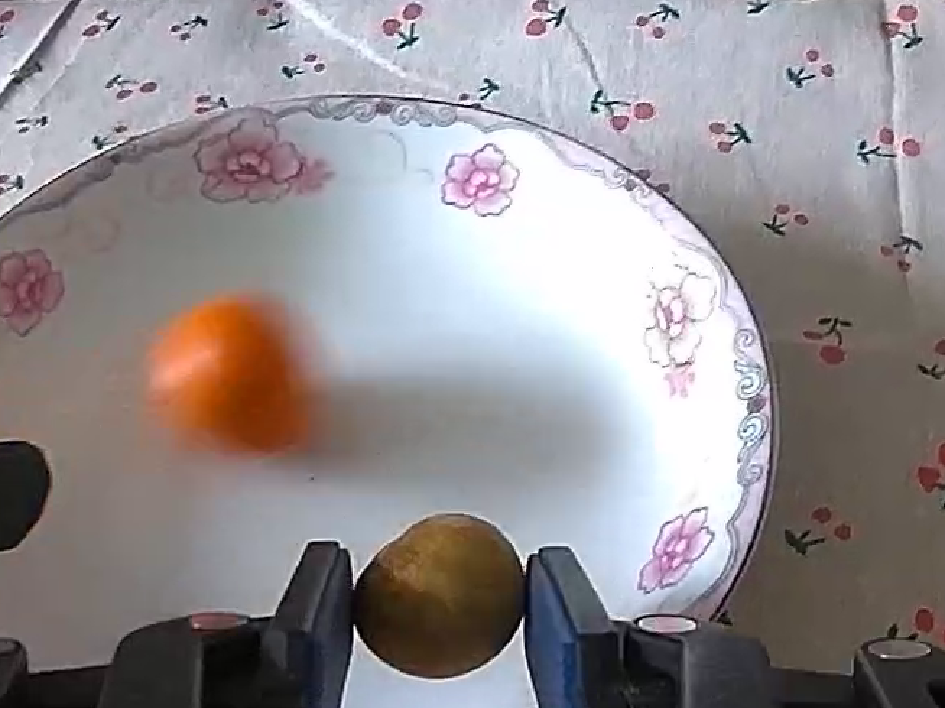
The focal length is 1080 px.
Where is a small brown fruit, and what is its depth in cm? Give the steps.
Pixel: (438, 596)
Opposite edges: (381, 660), (505, 536)
Span in pixels = √((505 - 381)² + (660 - 536)²) = 175 px
Physical span ≈ 2.3 cm
Depth = focal length · physical span / span in pixels = 1080 · 2.3 / 175 = 14.2 cm
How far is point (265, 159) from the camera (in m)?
0.269
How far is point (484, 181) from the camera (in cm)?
26.2
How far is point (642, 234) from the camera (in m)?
0.236
